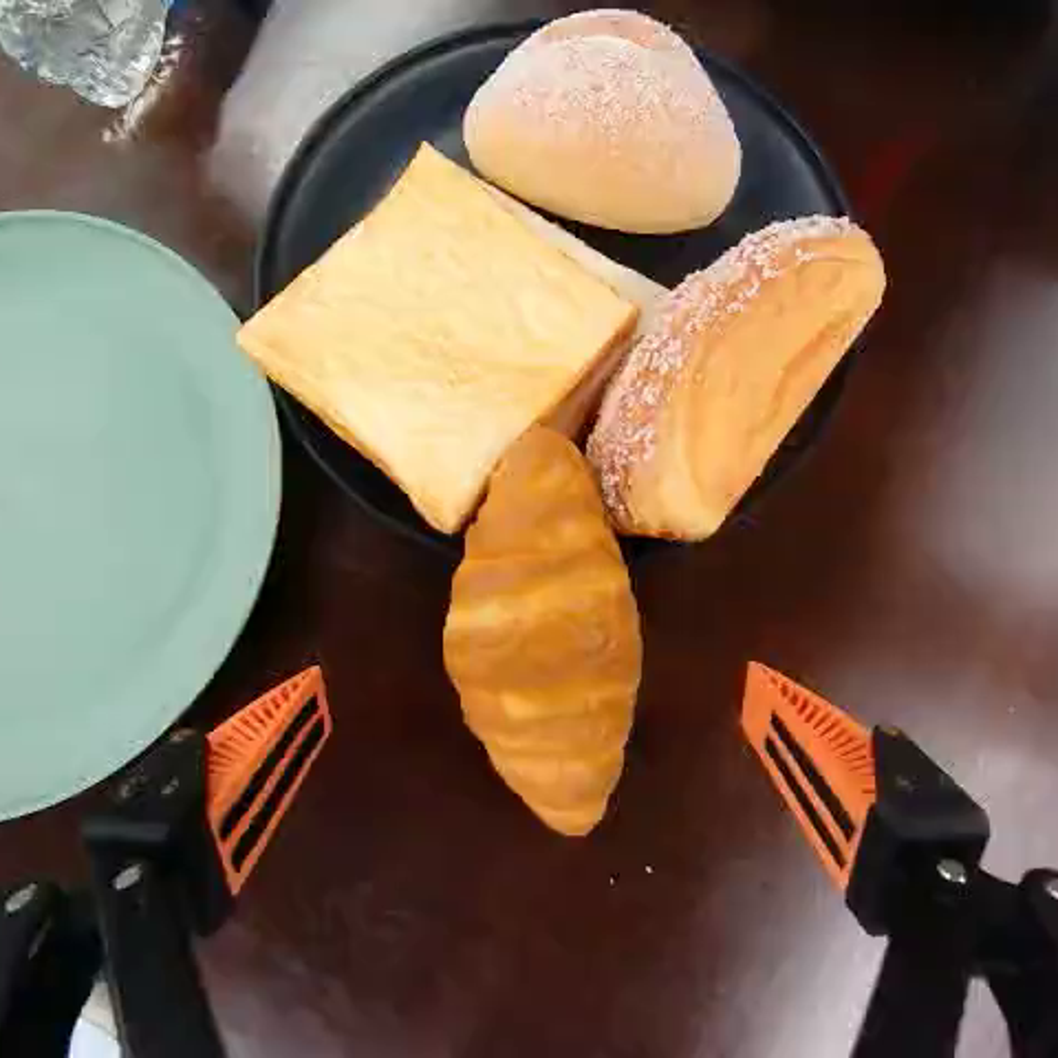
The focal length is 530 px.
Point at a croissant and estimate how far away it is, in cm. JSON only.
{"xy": [547, 649], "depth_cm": 16.3}
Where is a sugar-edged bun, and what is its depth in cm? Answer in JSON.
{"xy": [746, 375], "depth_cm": 17.5}
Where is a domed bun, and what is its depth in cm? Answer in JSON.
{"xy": [602, 122], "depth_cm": 19.4}
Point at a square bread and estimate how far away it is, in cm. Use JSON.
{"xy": [428, 331], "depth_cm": 19.7}
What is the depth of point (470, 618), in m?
0.172
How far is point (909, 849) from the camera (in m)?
0.101
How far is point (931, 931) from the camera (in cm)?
9.1
